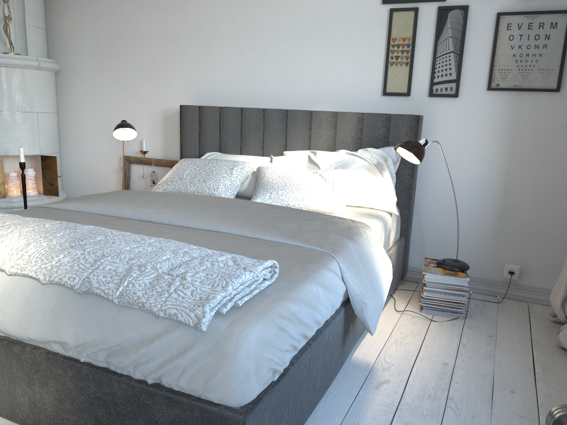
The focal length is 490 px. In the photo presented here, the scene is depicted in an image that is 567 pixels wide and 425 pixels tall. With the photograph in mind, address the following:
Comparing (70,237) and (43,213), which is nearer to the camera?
(70,237)

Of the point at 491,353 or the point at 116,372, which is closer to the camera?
the point at 116,372

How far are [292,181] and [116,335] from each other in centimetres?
148

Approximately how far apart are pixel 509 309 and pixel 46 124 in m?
3.49

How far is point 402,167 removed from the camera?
2921 mm

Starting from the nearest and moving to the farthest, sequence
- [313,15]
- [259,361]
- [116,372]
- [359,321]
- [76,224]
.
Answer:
[259,361], [116,372], [76,224], [359,321], [313,15]

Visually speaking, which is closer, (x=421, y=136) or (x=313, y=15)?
(x=421, y=136)

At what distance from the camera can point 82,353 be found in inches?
53.8

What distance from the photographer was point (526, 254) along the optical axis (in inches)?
114

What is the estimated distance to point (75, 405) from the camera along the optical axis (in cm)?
143

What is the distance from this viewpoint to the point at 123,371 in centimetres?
135

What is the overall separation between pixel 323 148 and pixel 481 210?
1.03 metres

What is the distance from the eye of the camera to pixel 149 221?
84.8 inches

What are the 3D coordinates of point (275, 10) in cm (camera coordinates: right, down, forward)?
(-5, -139, 323)

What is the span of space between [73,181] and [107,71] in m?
1.02

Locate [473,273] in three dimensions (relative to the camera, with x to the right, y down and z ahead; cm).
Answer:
(117, 32, 303)

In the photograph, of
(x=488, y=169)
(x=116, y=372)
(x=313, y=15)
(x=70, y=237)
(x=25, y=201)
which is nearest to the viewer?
(x=116, y=372)

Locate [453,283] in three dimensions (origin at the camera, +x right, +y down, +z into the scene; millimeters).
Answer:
(892, 322, 2571)

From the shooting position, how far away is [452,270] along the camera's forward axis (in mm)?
2681

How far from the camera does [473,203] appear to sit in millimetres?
2952

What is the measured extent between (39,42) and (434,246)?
3.23 meters

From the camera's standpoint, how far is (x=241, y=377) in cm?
121

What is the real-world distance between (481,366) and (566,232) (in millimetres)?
1145
